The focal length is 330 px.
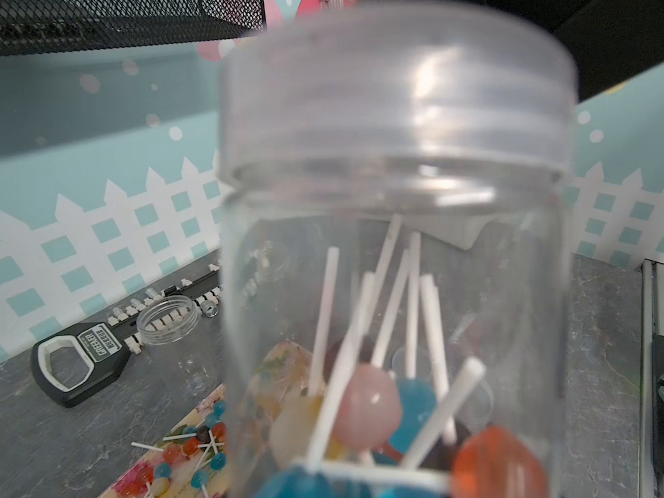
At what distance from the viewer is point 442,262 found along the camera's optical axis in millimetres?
58

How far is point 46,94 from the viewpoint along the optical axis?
50.2cm

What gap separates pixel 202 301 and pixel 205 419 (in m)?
0.199

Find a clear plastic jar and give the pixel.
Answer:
(392,279)

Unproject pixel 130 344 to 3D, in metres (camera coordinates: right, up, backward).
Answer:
(-0.258, -0.119, -0.487)

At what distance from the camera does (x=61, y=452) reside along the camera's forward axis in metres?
0.386

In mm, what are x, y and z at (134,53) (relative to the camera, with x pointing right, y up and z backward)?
(-284, 269, -557)

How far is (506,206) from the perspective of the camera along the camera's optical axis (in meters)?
0.059

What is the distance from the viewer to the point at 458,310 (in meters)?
0.058

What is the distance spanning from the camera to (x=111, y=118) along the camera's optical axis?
55.7cm

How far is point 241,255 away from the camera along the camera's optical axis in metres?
0.067

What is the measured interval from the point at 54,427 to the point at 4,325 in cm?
20.4

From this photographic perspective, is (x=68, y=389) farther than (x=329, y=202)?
Yes

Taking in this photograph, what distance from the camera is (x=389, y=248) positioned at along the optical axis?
0.183 ft

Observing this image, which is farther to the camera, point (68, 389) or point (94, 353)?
point (94, 353)

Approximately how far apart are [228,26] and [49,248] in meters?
0.386

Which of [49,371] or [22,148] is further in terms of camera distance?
[22,148]

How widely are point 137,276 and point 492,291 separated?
2.245ft
